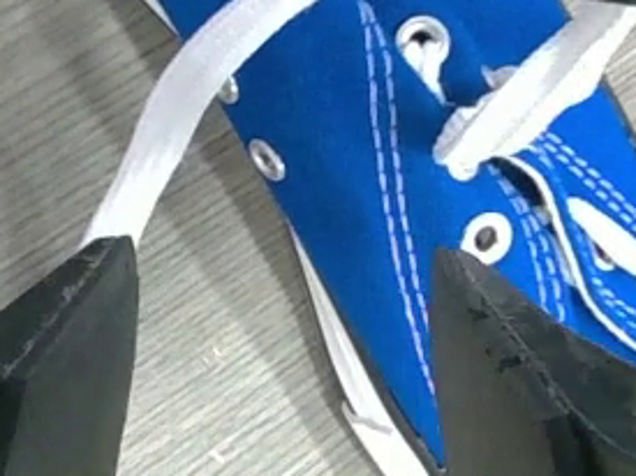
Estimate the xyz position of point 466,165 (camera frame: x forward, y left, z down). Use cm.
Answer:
(17.0, -2.5, -1.3)

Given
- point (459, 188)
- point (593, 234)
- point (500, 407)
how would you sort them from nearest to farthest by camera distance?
point (500, 407) → point (459, 188) → point (593, 234)

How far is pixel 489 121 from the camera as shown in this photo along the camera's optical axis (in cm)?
16.1

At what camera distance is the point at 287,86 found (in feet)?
0.535

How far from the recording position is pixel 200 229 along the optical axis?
0.698 feet

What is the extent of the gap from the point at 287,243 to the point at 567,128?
0.214ft

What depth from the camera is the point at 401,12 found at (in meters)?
0.177

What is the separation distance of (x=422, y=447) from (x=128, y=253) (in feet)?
0.307

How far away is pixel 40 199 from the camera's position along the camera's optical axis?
0.197 metres

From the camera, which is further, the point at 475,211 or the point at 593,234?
the point at 593,234

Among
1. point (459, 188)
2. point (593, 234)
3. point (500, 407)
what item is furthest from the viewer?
point (593, 234)

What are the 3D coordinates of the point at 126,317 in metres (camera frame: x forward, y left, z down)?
(0.138, 0.026, 0.011)

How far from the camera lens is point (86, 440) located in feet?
0.372

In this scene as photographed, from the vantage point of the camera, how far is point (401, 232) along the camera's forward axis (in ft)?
0.569

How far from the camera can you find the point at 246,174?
0.707 ft

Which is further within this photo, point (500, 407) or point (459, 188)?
point (459, 188)

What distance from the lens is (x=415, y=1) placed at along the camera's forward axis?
0.586 feet

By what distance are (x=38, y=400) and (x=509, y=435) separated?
0.043 m

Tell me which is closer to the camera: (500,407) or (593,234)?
(500,407)

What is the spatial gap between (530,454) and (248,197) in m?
0.137

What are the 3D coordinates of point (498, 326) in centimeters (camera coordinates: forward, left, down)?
(10.8, -1.9, 0.9)

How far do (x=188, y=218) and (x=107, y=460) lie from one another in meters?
0.090

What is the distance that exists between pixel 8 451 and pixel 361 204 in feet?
0.320
